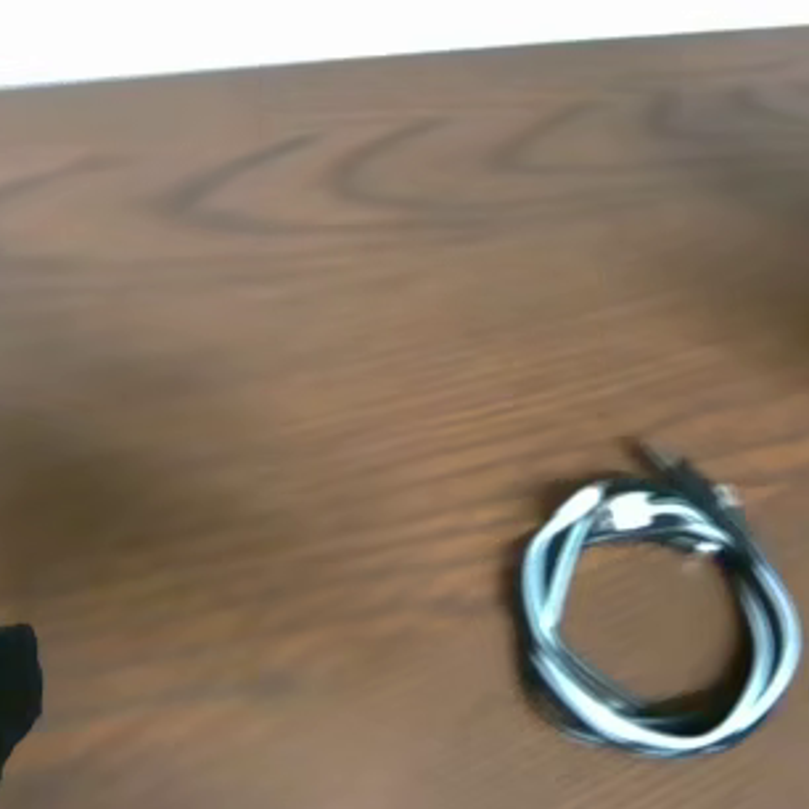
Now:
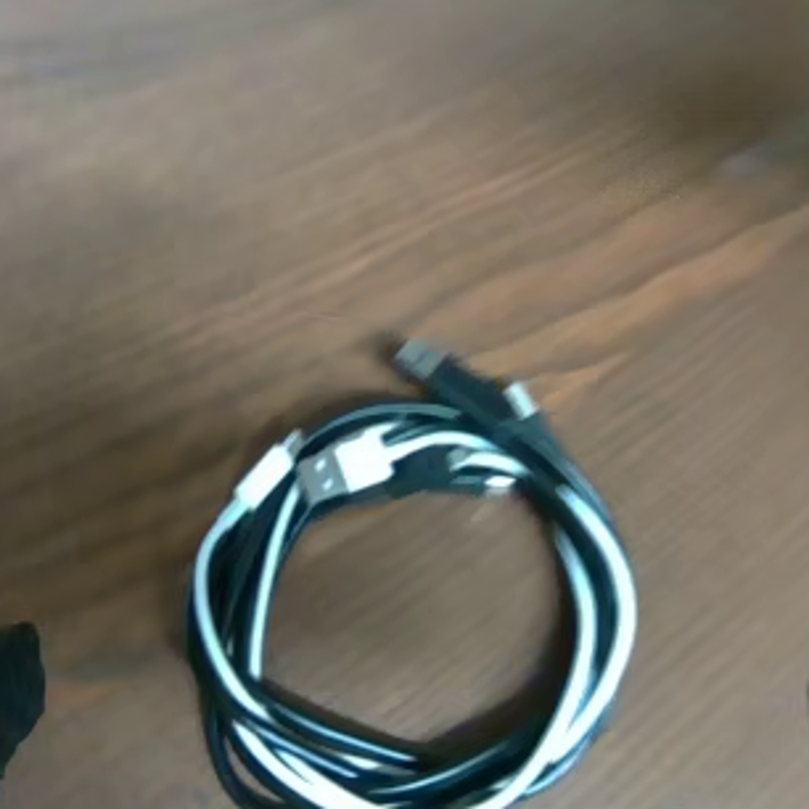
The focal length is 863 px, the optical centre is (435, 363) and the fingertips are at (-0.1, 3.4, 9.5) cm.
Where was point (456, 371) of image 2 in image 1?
[686, 467]
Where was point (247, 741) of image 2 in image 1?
[550, 669]
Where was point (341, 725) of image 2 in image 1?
[602, 677]
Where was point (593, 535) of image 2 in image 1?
[770, 591]
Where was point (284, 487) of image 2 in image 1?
[590, 514]
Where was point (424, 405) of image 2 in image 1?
[663, 486]
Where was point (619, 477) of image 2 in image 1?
[782, 564]
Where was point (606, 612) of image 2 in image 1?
[778, 643]
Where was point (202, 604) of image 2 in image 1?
[532, 571]
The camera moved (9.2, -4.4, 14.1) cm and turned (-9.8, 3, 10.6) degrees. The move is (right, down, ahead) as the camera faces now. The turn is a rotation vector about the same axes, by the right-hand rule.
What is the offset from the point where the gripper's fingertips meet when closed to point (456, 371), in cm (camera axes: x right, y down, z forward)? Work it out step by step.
Same point in image 1: (686, 467)
Lens distortion: small
Without the rotation = (686, 467) rotated by (9.8, -3, -10.6) degrees = (639, 276)
Disparity in x = 639 − 456 = 183 px
Pixels from centre = 639 − 435 = 204 px
Depth = (focal length × move right − pixels from centre × move ahead) ÷ disparity = (863 × 9.2 − 204 × 14.1) ÷ 183 = (7939.6 − 2876.4) ÷ 183 = 5063.2 ÷ 183 = 27.7 cm
Right of the camera = (x − centre x) × depth ÷ focal length = (456 − 435) × 27.7 ÷ 863 = 0.7 cm
Down from the camera = (y − centre y) × depth ÷ focal length = (371 − 363) × 27.7 ÷ 863 = 0.3 cm
Offset = (right, down, depth) − fingertips = (0.7, 0.3, 27.7) − (-0.1, 3.4, 9.5) = (0.8, -3.1, 18.2) cm
If I closed now, would that point be between the fingertips? no
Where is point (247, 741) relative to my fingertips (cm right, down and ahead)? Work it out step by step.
Same point in image 1: (550, 669)
Lens distortion: small
Without the rotation = (550, 669) rotated by (9.8, -3, -10.6) degrees = (539, 490)
Disparity in x = 539 − 247 = 292 px
Pixels from centre = 539 − 435 = 104 px
Depth = (focal length × move right − pixels from centre × move ahead) ÷ disparity = (863 × 9.2 − 104 × 14.1) ÷ 292 = (7939.6 − 1466.4) ÷ 292 = 6473.2 ÷ 292 = 22.2 cm
Right of the camera = (x − centre x) × depth ÷ focal length = (247 − 435) × 22.2 ÷ 863 = -4.8 cm
Down from the camera = (y − centre y) × depth ÷ focal length = (741 − 363) × 22.2 ÷ 863 = 9.7 cm
Offset = (right, down, depth) − fingertips = (-4.8, 9.7, 22.2) − (-0.1, 3.4, 9.5) = (-4.7, 6.3, 12.7) cm
If I closed now, would that point be between the fingertips? no
